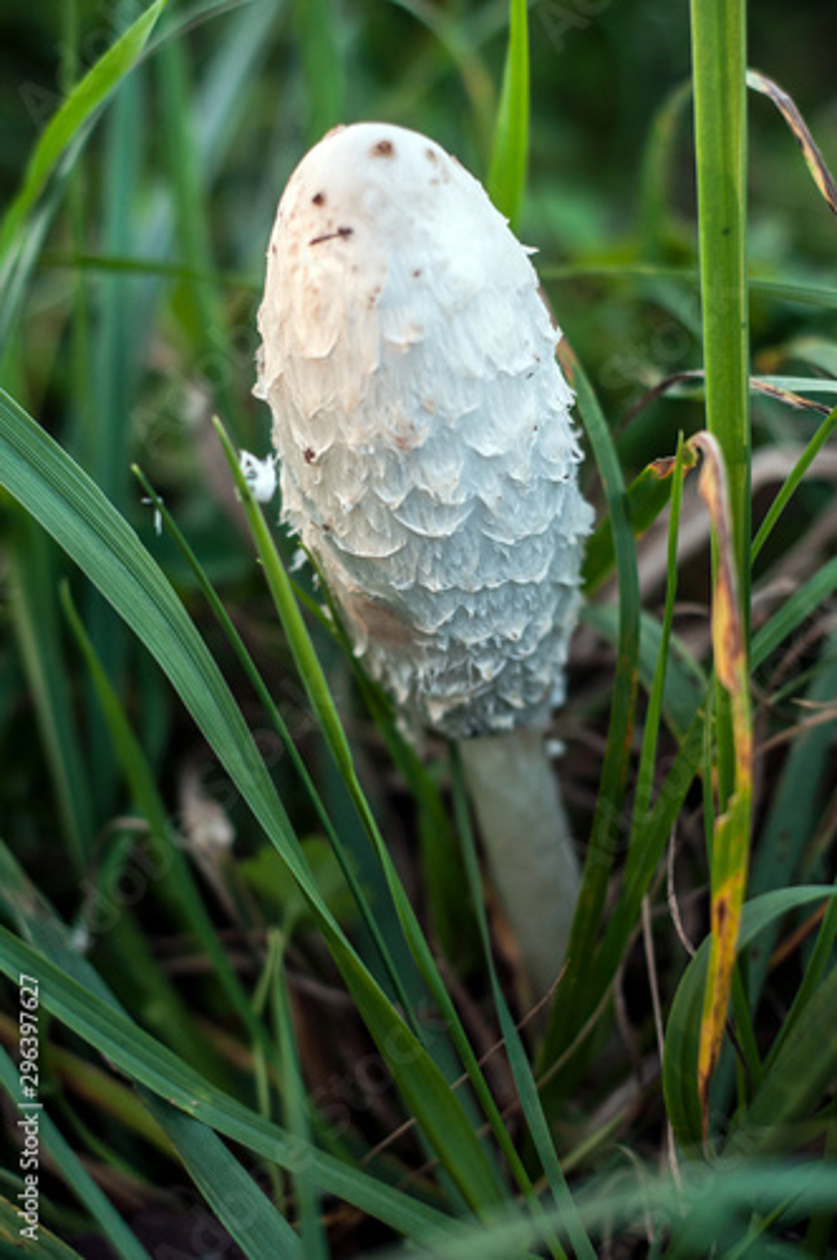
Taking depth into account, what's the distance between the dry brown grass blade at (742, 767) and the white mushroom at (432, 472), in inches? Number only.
2.4
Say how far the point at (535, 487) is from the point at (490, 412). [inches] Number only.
0.7
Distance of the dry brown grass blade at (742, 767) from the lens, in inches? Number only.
9.2
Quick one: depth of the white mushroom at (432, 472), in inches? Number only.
9.7
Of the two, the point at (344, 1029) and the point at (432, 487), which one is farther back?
point at (344, 1029)
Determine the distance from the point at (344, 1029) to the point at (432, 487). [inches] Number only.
5.8
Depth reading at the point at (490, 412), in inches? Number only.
9.7
